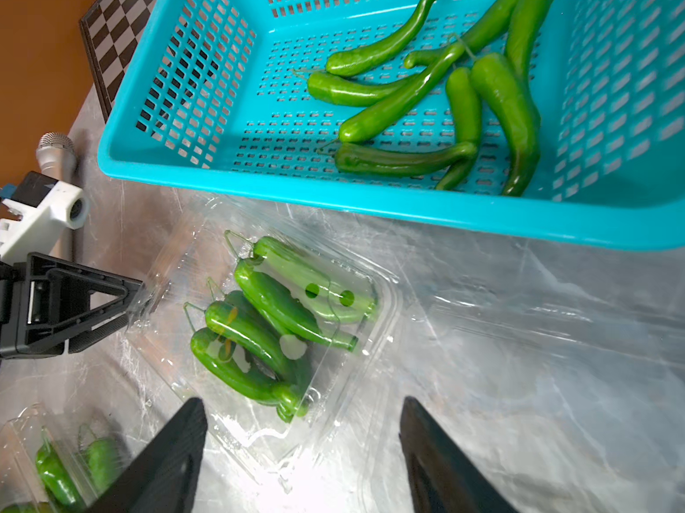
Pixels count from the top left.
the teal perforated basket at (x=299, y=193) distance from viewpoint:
152 millimeters
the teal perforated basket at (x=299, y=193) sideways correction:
2 millimeters left
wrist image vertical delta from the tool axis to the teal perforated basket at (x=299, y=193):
42 millimeters up
